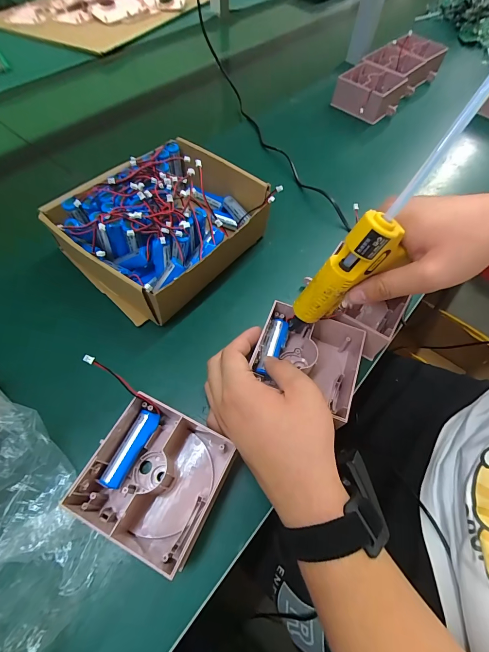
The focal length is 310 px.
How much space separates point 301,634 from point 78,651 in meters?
0.234

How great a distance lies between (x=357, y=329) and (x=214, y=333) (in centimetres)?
16.4

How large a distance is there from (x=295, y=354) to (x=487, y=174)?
0.688 meters

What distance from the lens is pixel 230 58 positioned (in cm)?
76.2

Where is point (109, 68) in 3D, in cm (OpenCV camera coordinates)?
(-30.8, -58.7, 70.7)

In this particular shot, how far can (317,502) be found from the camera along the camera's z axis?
210 mm

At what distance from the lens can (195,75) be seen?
646mm

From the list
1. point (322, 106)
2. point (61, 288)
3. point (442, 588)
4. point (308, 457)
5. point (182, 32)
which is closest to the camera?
point (308, 457)

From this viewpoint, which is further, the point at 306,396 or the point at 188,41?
the point at 188,41

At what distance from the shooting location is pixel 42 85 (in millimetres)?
635

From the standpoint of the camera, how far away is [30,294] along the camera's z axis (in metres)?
0.369

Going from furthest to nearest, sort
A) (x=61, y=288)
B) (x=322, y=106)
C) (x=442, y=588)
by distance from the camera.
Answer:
(x=322, y=106), (x=61, y=288), (x=442, y=588)

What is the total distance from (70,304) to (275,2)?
115.9 cm

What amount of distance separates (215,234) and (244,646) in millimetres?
870

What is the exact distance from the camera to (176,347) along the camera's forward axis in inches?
14.00

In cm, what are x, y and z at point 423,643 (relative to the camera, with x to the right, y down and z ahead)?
(11.2, 19.8, 19.4)

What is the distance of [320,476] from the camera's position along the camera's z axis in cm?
21.6

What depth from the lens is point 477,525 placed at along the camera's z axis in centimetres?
26.7

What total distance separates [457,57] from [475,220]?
881 mm

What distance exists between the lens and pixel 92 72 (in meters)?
0.692

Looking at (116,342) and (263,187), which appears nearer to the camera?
(116,342)

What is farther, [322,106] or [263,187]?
[322,106]

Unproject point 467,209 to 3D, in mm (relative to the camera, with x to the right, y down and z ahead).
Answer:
(179, -94, 250)
